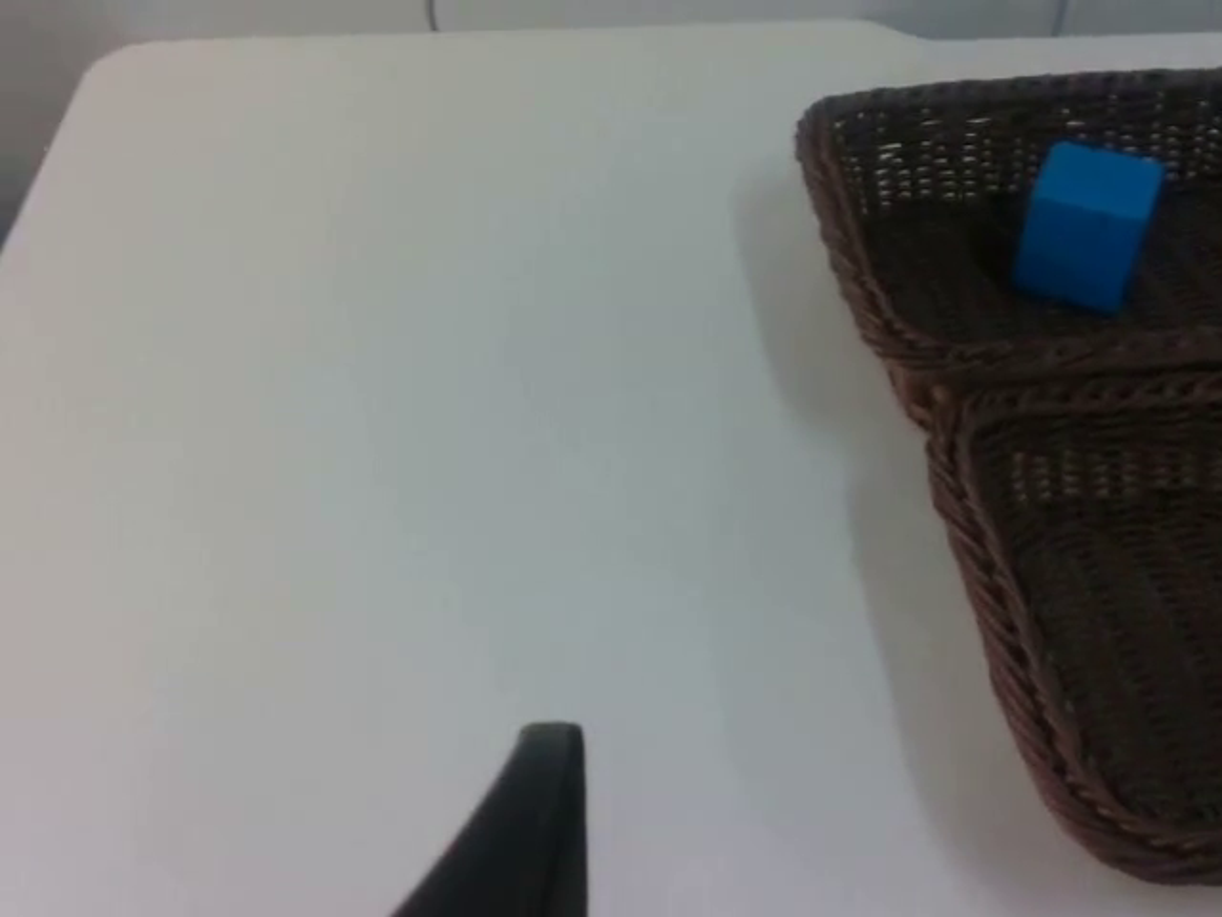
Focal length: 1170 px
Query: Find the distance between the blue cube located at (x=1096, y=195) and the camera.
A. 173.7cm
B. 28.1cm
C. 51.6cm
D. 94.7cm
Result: C.
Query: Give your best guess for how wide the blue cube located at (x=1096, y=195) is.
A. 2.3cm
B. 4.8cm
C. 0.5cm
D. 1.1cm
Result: B.
